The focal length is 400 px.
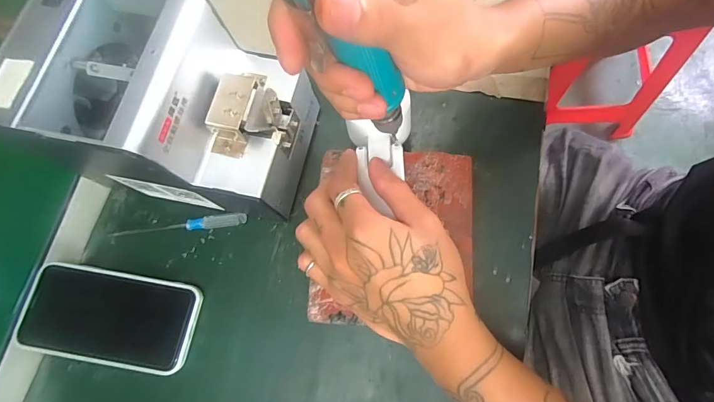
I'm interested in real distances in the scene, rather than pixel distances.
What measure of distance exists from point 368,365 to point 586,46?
31.0cm

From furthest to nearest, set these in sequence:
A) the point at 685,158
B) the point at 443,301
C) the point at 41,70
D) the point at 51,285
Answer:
1. the point at 685,158
2. the point at 51,285
3. the point at 41,70
4. the point at 443,301

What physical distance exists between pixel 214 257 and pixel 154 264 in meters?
0.055

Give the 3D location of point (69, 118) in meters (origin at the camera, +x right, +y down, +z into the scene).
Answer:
(-0.205, -0.060, 0.305)

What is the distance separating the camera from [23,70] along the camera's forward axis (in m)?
0.281

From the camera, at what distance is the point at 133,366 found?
14.09 inches

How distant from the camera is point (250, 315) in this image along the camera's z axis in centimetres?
36.6

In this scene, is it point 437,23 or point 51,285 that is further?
point 51,285

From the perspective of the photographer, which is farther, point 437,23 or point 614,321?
point 614,321

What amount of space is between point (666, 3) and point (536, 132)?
0.472 feet

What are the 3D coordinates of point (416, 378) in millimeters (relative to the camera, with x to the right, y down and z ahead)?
(52, 150, 336)

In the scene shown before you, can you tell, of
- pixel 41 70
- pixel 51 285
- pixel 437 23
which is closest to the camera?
pixel 437 23

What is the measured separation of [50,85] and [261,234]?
188 mm

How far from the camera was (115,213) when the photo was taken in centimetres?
40.3

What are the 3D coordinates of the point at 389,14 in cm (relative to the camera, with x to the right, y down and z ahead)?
(1.5, -8.1, 17.0)

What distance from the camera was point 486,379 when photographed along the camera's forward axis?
246 mm

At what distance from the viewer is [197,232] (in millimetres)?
391

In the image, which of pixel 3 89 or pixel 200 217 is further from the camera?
pixel 200 217

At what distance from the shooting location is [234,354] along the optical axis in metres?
0.359

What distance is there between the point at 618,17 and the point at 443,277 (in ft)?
0.769

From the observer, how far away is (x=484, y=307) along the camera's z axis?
33.9cm

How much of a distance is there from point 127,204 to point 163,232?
1.90 inches

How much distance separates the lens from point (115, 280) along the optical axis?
1.225 ft
